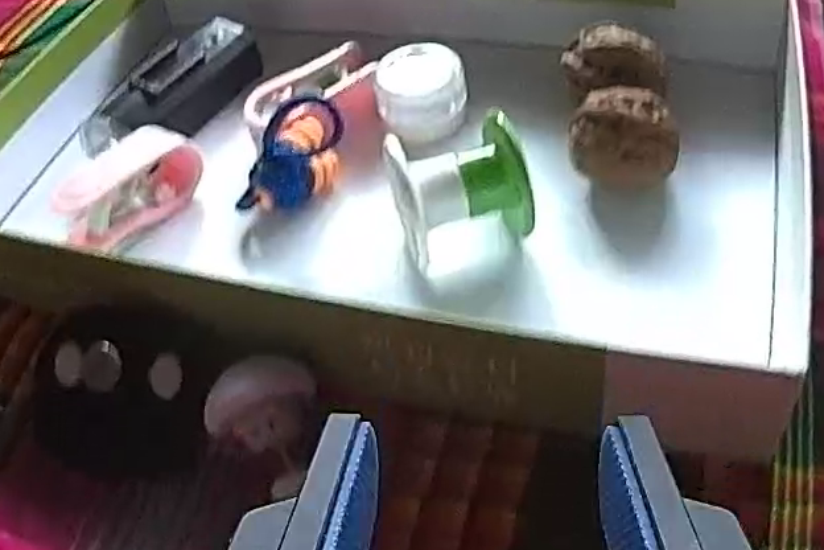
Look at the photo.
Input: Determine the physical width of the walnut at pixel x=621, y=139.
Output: Approx. 1.2 inches.
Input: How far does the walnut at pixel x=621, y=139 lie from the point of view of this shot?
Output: Approx. 8.3 inches.
